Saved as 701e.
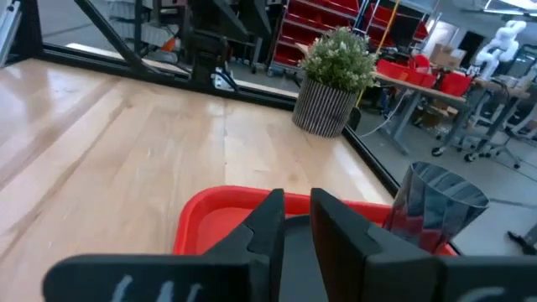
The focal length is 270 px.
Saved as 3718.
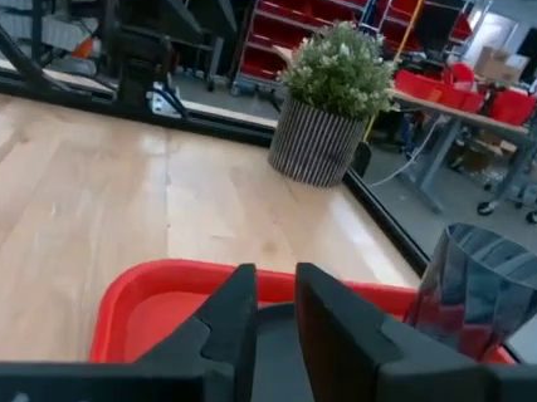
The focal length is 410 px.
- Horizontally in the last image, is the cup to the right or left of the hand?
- Right.
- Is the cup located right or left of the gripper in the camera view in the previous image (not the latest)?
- Right.
